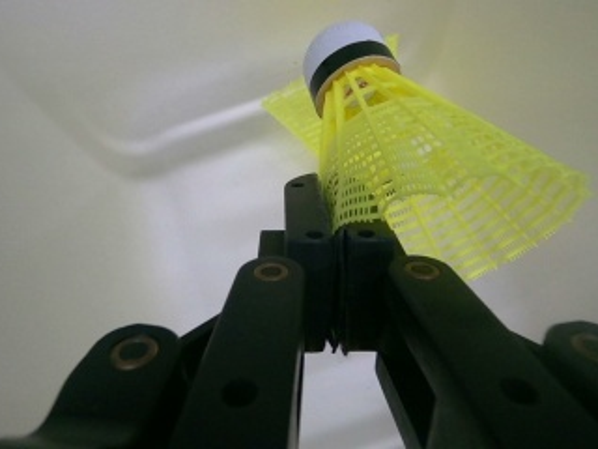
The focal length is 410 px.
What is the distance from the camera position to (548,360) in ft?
0.207

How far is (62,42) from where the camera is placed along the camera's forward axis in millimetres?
212

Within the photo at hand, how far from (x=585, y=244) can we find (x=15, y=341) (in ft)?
1.002

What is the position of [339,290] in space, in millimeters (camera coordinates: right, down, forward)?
(9, 15, 90)

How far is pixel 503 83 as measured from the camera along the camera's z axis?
218 millimetres

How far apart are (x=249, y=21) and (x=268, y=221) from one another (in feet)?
0.333

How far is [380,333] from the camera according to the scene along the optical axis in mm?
86

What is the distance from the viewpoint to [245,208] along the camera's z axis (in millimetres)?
210

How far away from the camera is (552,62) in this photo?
0.219 m

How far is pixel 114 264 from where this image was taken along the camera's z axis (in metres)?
0.211

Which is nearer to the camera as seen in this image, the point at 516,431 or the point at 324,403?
the point at 516,431

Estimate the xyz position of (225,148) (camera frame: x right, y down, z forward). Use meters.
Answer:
(-0.039, -0.040, 0.212)

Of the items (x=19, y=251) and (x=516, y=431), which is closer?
(x=516, y=431)

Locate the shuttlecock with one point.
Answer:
(438, 178)

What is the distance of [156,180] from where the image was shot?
211 millimetres

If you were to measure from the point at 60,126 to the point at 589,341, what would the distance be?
0.243m

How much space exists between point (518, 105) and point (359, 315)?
187 millimetres
